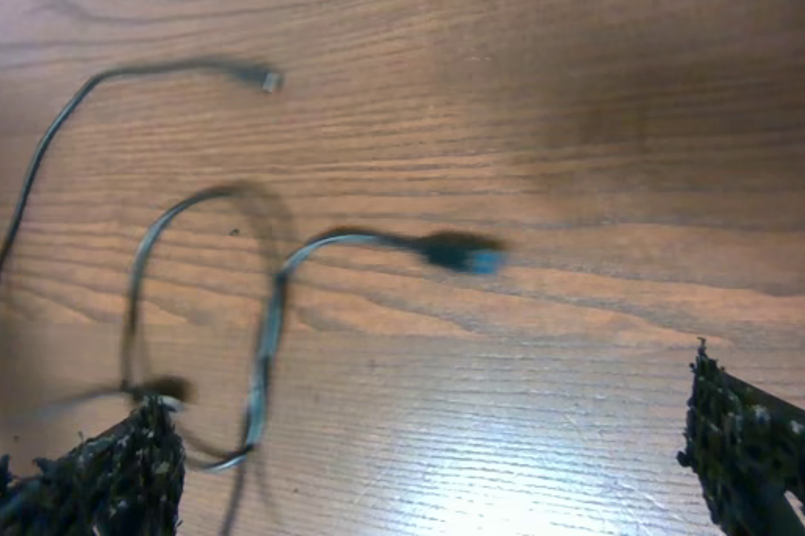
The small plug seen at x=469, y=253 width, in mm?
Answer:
Looks like 19mm.
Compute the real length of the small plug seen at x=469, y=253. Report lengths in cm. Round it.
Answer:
I'd say 5cm.
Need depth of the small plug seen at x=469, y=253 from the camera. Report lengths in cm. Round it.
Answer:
Depth: 25cm.
